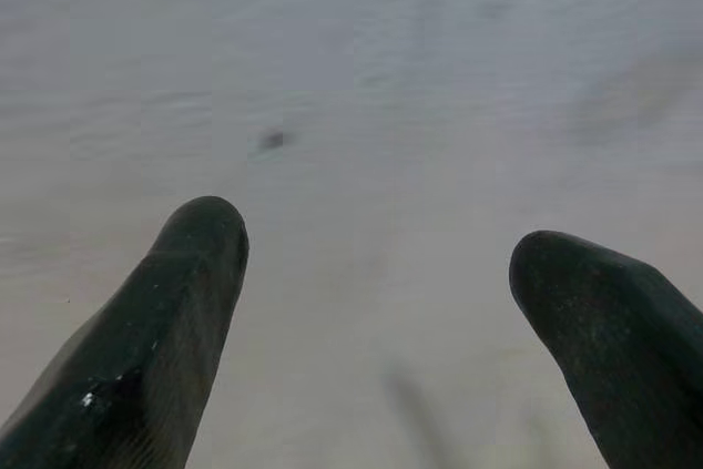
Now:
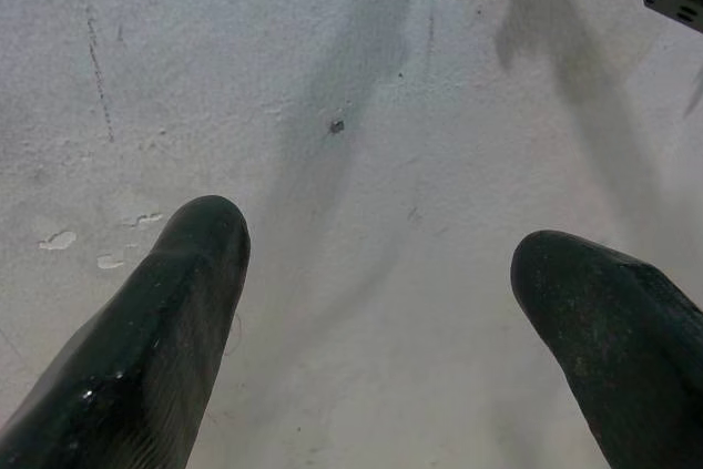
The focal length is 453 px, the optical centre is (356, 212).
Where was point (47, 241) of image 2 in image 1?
out of view
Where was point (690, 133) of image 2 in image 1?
out of view
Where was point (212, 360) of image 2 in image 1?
on the gripper
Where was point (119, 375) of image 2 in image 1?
on the gripper
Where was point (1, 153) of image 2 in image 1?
out of view
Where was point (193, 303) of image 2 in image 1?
on the gripper
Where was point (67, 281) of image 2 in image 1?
out of view
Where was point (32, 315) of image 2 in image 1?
out of view
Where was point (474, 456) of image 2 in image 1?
out of view
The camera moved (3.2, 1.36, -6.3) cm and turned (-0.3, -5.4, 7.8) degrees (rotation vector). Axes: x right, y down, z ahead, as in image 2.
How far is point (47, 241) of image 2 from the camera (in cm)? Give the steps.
In image 1: out of view, so can't triangulate
Depth by eye ≈ 21.2 cm
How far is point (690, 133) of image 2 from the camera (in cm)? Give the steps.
In image 1: out of view, so can't triangulate
Depth by eye ≈ 31.5 cm
